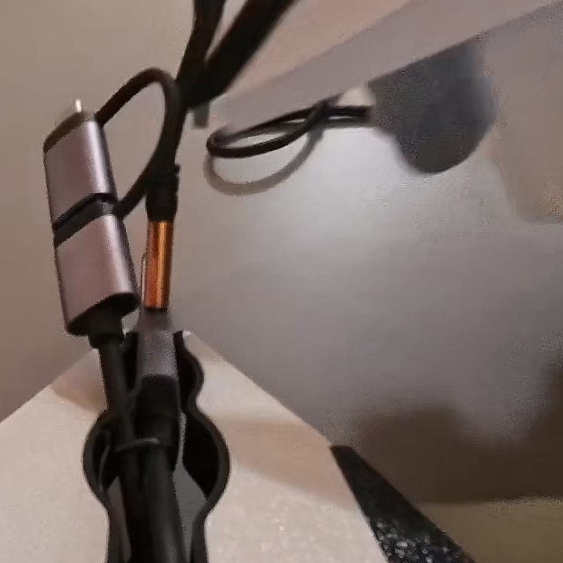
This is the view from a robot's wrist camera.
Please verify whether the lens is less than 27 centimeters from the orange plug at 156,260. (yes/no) yes
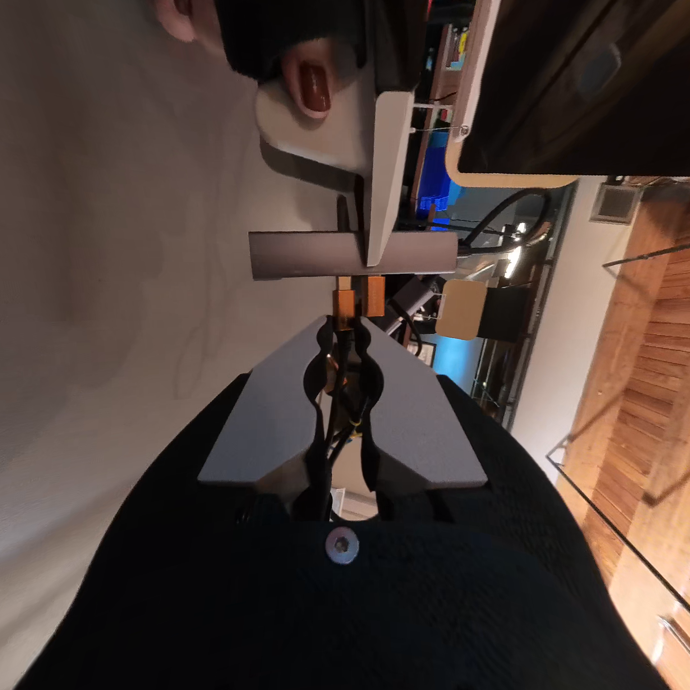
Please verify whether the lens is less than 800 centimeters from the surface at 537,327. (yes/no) yes
